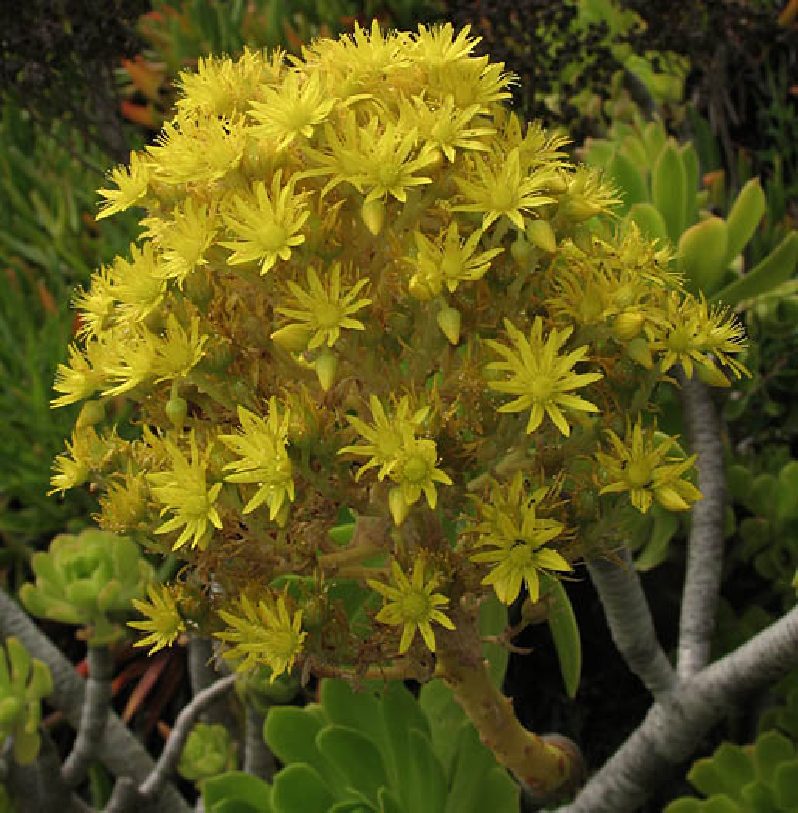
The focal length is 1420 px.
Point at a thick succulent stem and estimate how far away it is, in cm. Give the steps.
Position in the image: (502, 716)
Edge pixels: (440, 637), (557, 788)
Apparent size = sqrt((557 - 440)^2 + (788 - 637)^2) = 191 px
True size ≈ 4.0 cm
Depth = focal length * true size / apparent size = 1420 * 4.0 / 191 = 29.7 cm
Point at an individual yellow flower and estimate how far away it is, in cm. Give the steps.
Position in the image: (516, 539)
Edge pixels: (516, 473), (533, 603)
Apparent size = sqrt((533 - 516)^2 + (603 - 473)^2) = 131 px
True size ≈ 2.3 cm
Depth = focal length * true size / apparent size = 1420 * 2.3 / 131 = 24.9 cm
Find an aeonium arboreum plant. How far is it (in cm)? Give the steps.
Position in the image: (377, 364)
Edge pixels: (321, 42), (532, 785)
Apparent size = sqrt((532 - 321)^2 + (785 - 42)^2) = 772 px
True size ≈ 13.9 cm
Depth = focal length * true size / apparent size = 1420 * 13.9 / 772 = 25.6 cm
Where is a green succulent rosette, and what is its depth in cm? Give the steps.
Position in the image: (87, 583)
Edge pixels: (20, 598), (152, 569)
Apparent size = sqrt((152 - 20)^2 + (598 - 569)^2) = 135 px
True size ≈ 3.7 cm
Depth = focal length * true size / apparent size = 1420 * 3.7 / 135 = 38.9 cm
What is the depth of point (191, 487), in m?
0.251
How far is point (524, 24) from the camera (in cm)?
45.2
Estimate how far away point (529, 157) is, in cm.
25.5
